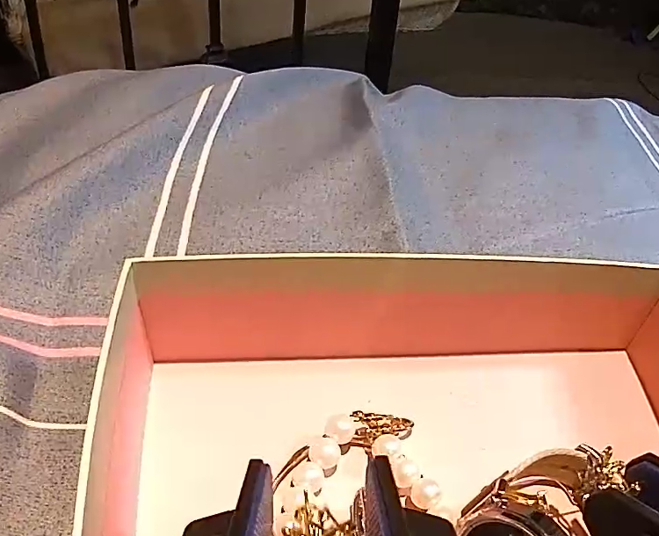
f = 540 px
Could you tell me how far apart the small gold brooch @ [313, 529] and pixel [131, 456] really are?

5.7 cm

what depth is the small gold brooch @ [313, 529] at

14.2 cm

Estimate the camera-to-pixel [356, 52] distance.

124.9 cm

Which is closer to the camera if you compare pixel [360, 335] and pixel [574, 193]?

pixel [360, 335]

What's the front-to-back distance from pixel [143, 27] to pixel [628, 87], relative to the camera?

78.9 cm

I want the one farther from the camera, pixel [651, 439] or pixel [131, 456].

pixel [651, 439]

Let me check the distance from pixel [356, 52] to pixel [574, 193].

108.7 cm

